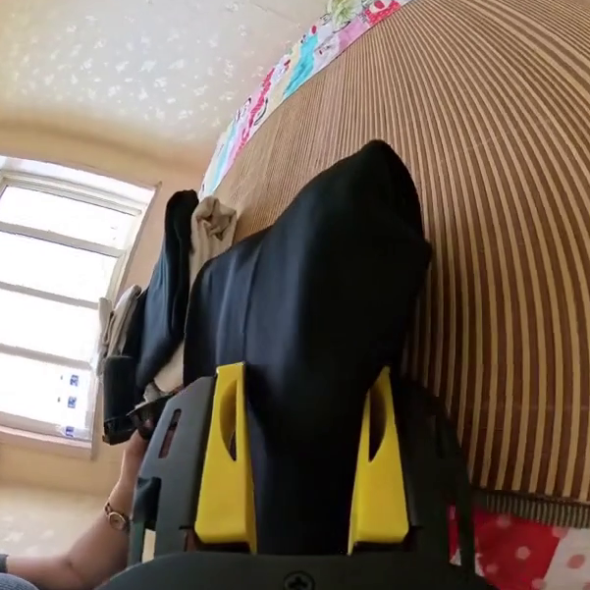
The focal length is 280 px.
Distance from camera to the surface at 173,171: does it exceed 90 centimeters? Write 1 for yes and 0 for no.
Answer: 1
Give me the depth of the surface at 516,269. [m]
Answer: Roughly 0.107 meters.
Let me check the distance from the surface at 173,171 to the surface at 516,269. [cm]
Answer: About 204.1 centimeters, straight-line.
